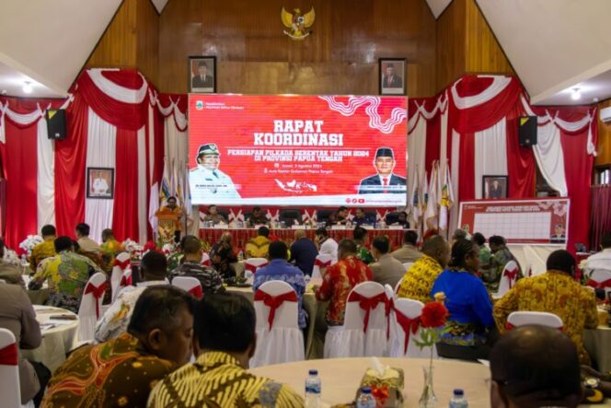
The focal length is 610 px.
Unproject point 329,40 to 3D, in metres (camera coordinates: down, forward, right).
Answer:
(-3.50, 13.07, 0.52)

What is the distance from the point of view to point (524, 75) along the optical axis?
11.2 m

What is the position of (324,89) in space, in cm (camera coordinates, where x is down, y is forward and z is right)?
(-244, 1302, 40)

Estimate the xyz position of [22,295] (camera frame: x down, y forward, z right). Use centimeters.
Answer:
(44, 294, -137)

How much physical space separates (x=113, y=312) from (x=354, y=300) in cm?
251

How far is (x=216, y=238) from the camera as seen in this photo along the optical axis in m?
11.2

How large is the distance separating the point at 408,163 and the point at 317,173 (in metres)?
1.96

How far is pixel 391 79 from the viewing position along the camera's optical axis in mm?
12695

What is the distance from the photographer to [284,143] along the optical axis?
12.3m

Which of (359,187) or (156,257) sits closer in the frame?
(156,257)

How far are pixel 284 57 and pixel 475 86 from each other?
410 centimetres

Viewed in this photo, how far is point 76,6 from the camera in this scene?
9.95m

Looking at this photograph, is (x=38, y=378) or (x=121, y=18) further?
(x=121, y=18)

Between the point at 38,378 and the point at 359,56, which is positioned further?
the point at 359,56

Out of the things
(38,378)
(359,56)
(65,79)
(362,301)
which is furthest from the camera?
(359,56)

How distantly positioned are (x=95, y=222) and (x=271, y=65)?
16.1 ft

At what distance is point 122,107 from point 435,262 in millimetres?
8576

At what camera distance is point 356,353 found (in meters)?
4.62

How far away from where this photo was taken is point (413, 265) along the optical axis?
4145mm

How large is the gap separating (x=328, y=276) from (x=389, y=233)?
696 centimetres

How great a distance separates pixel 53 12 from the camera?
9430mm

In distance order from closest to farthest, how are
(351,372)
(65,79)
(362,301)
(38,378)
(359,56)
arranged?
(351,372) → (38,378) → (362,301) → (65,79) → (359,56)

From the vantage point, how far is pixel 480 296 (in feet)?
11.4
